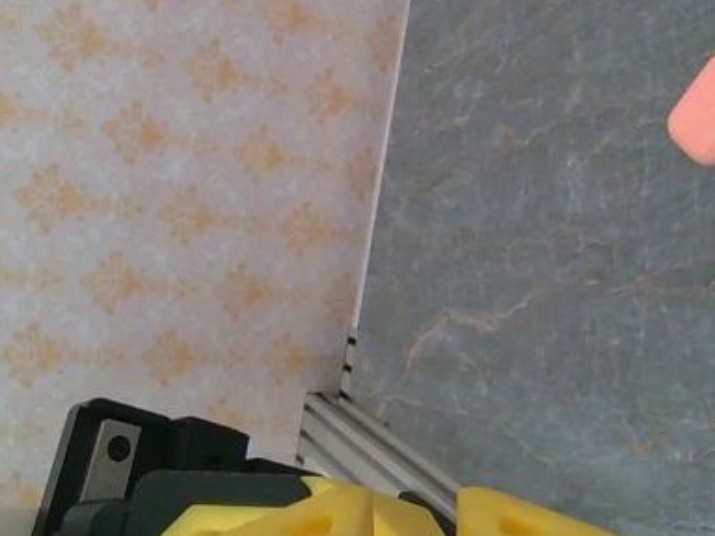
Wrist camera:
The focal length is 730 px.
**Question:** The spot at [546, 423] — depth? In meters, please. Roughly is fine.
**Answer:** Around 0.50 meters.

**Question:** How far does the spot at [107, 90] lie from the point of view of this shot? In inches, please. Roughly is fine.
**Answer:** Around 26 inches.

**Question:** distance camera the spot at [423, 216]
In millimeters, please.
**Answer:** Around 649 millimeters.

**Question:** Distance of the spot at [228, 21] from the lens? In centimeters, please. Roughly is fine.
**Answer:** Around 71 centimeters.

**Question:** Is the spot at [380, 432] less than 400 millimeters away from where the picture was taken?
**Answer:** No.

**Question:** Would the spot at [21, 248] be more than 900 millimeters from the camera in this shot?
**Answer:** No.

